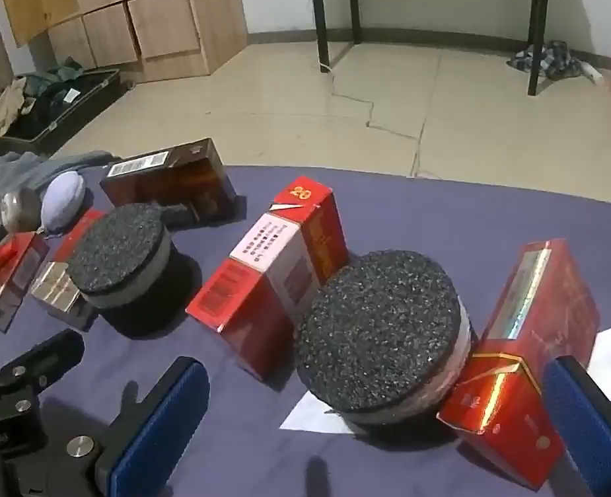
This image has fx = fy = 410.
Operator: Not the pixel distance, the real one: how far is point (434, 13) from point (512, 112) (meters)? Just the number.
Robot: 0.8
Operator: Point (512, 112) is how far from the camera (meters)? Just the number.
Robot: 1.3
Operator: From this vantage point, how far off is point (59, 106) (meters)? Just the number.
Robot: 1.7
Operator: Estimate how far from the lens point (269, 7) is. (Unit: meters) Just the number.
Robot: 2.0
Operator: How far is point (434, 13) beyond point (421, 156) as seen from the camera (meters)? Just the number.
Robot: 0.5
